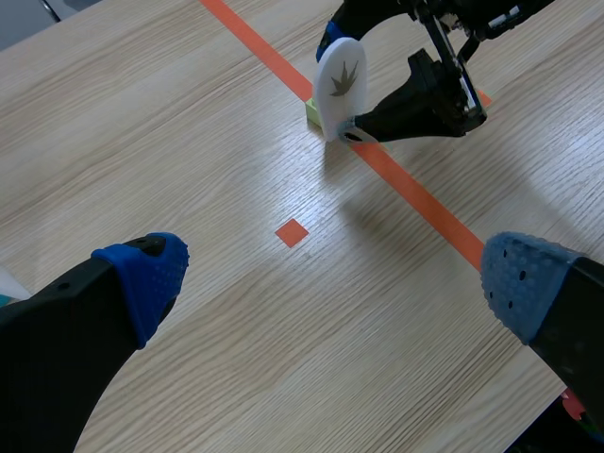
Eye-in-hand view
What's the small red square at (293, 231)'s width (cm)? 1.9 cm.
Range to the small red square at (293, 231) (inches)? 12.1 in.
